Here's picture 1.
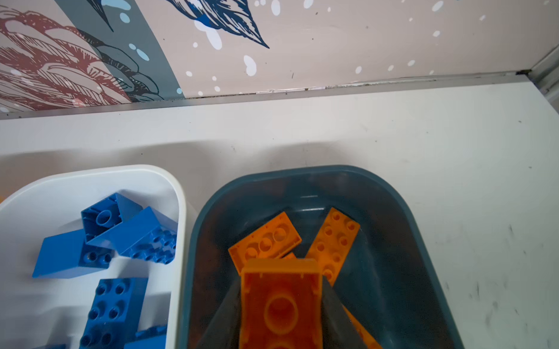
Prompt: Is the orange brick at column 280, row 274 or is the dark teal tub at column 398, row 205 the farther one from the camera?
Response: I'd go with the dark teal tub.

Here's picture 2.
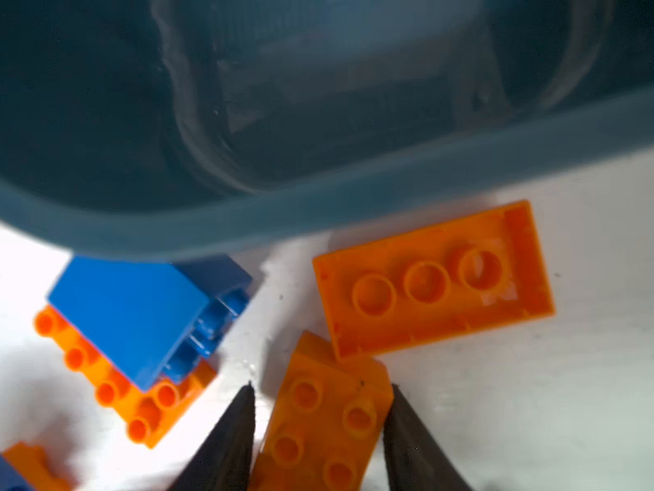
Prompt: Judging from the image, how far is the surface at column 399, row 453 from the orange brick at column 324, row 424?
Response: 0.8 inches or so.

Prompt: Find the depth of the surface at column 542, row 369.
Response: The depth is 3.7 inches.

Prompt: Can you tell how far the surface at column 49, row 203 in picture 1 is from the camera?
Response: Roughly 7.2 inches from the viewpoint.

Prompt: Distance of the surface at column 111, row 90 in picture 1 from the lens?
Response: I'd estimate 12.1 inches.

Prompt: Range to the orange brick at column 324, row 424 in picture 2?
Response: The camera is 3.2 inches from the orange brick at column 324, row 424 in picture 2.

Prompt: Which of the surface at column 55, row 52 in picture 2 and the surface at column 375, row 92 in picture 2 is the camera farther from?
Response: The surface at column 375, row 92 in picture 2 is farther.

